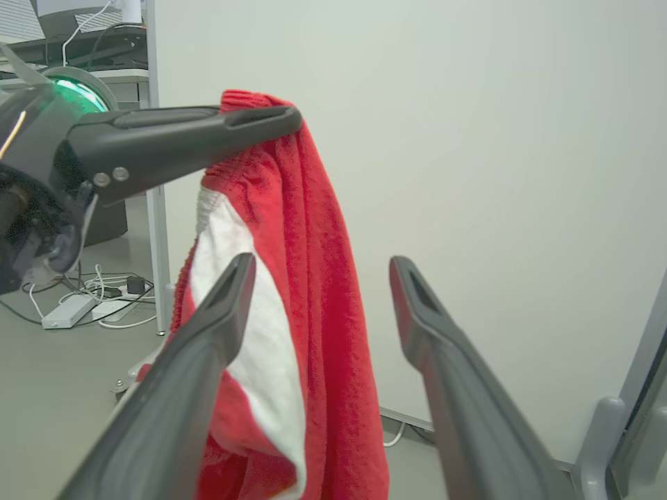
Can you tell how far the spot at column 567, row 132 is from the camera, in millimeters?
494
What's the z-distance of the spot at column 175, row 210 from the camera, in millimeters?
793
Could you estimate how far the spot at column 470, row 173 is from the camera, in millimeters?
554
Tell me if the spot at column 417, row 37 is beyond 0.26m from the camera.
yep
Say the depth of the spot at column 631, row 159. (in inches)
18.7
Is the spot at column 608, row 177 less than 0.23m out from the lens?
nope
